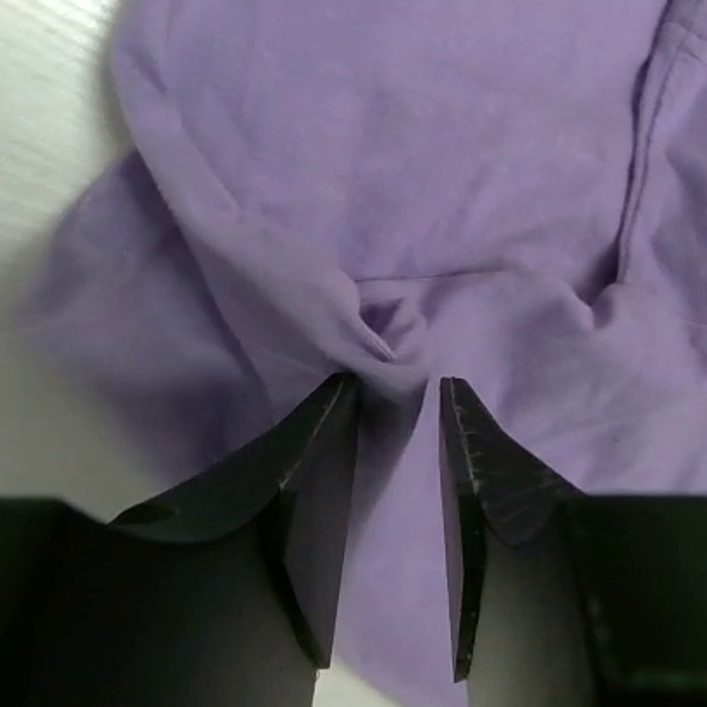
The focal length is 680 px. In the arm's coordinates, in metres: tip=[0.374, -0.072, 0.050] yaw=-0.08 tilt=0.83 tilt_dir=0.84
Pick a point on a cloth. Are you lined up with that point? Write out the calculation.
Cloth: at (446, 136)
Where the gripper would land if lowered straight down: (385, 385)
Error right in the picture ≈ 0.031 m
Error up in the picture ≈ 0.055 m
Picture right, in the arm's axes = (cos(yaw), sin(yaw)) = (cos(-0.08), sin(-0.08)) = (0.997, -0.080)
Picture up, in the arm's axes = (-sin(yaw), cos(yaw)) = (0.080, 0.997)
Move = error right × picture right + error up × picture up = 0.031 × (0.997, -0.080) + 0.055 × (0.080, 0.997) = (0.035, 0.052) m
Target = tip + move = (0.374, -0.072) + (0.035, 0.052) = (0.409, -0.020) m
Distance to move = √(0.035² + 0.052²) = 0.063 m
Lined up (within 0.02 m)? 0.063 ≥ 0.02, so no
